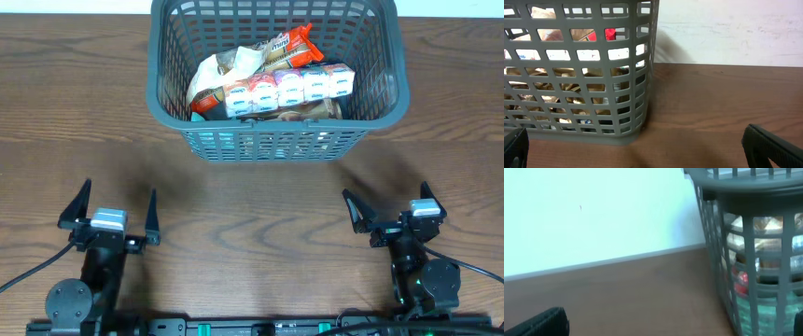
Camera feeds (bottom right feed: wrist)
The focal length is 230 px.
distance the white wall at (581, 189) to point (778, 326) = 53.4 cm
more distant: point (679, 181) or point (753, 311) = point (679, 181)
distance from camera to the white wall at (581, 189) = 60.2 cm
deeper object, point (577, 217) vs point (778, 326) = point (577, 217)
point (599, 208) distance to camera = 62.5 cm
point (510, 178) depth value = 59.7 cm
